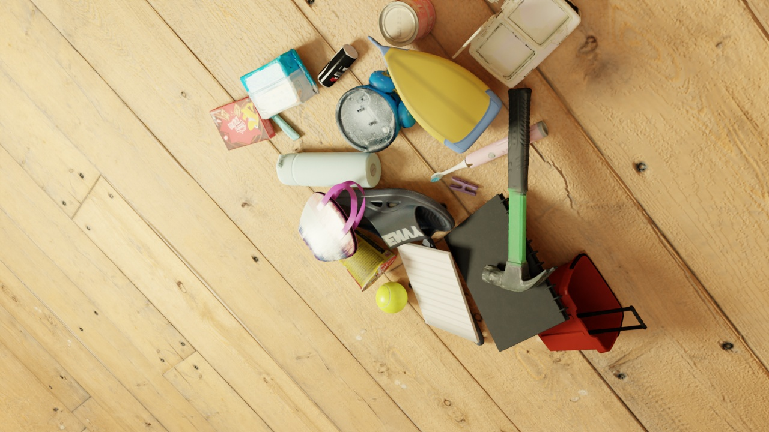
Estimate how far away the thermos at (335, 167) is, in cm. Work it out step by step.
Edges: (276, 169), (381, 169)
Real span across the view: about 20.0 cm
Span in pixels = 381 - 276 = 105 px
Focal length: about 550 px
Depth = focal length * real span / span in pixels = 550 * 20.0 / 105 = 104.8 cm
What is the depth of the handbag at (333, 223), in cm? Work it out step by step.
Edges: (334, 185), (333, 261)
Real span across the view: about 13.8 cm
Span in pixels = sqrt((334 - 333)^2 + (261 - 185)^2) = 76 px
Depth = focal length * real span / span in pixels = 550 * 13.8 / 76 = 99.9 cm
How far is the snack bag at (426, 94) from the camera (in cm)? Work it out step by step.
Edges: (367, 37), (483, 131)
Real span across the view: about 22.3 cm
Span in pixels = sqrt((483 - 367)^2 + (131 - 37)^2) = 149 px
Depth = focal length * real span / span in pixels = 550 * 22.3 / 149 = 82.3 cm
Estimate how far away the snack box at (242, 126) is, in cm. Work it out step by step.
Edges: (221, 137), (269, 120)
Real span across the view: about 10.1 cm
Span in pixels = sqrt((269 - 221)^2 + (137 - 120)^2) = 51 px
Depth = focal length * real span / span in pixels = 550 * 10.1 / 51 = 108.9 cm
